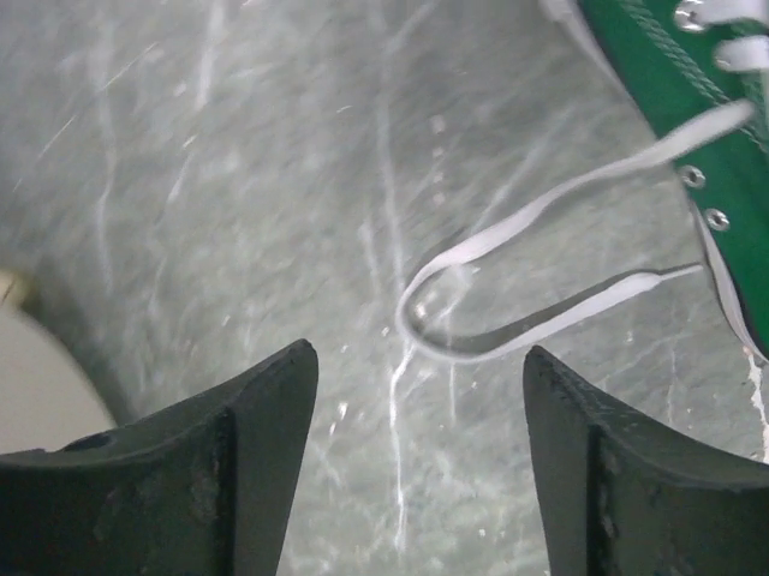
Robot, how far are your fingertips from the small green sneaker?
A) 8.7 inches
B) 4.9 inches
B) 4.9 inches
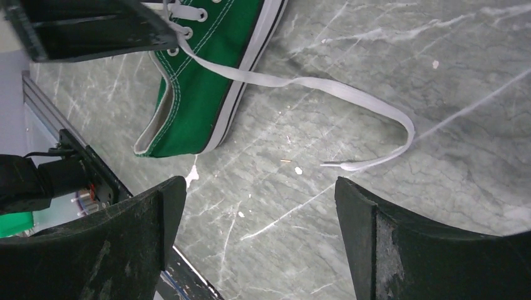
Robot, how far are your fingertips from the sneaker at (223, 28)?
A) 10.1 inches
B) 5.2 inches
B) 5.2 inches
